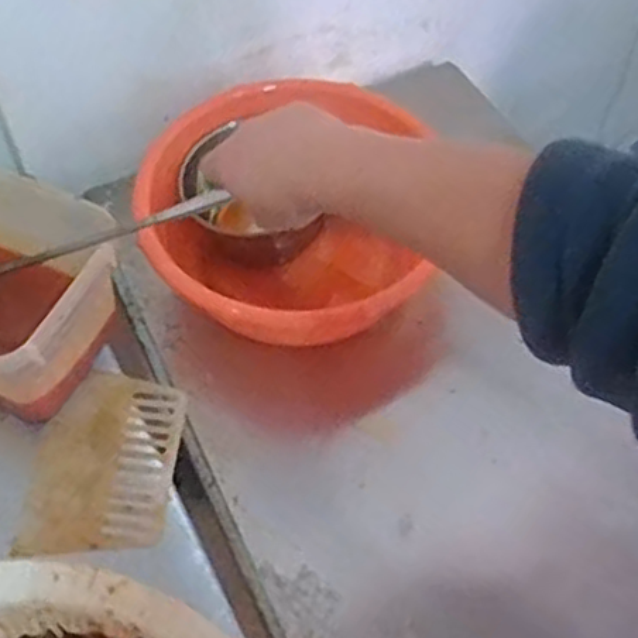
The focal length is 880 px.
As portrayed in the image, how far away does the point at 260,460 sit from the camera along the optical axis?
76.0 cm

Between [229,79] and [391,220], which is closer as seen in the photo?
[391,220]

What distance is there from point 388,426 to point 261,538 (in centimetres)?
14.6

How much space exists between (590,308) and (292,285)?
520 millimetres

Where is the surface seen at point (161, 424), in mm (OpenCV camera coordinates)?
(-130, 86, 728)

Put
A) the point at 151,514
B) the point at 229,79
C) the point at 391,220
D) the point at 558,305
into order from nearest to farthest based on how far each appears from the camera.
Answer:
the point at 558,305
the point at 391,220
the point at 151,514
the point at 229,79

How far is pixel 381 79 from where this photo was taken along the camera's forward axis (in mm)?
980

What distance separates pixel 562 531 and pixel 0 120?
0.63m

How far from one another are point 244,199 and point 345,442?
29.3cm

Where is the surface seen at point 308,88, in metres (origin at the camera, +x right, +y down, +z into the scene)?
(-0.010, -0.224, 0.842)

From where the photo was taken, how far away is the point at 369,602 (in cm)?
69.3

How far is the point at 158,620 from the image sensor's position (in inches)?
18.59

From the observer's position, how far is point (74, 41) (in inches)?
30.76

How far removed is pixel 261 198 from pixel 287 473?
0.29m

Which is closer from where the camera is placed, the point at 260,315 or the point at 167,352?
the point at 260,315

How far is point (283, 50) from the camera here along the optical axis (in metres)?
0.88

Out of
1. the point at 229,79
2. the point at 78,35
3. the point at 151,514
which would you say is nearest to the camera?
the point at 151,514

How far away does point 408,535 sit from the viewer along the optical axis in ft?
2.36

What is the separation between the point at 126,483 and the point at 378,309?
245 millimetres

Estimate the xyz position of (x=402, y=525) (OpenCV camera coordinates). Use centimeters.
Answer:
(6.6, 16.4, 72.4)

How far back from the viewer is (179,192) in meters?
0.83

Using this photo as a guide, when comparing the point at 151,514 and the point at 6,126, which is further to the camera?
the point at 6,126

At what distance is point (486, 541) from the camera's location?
71.6cm
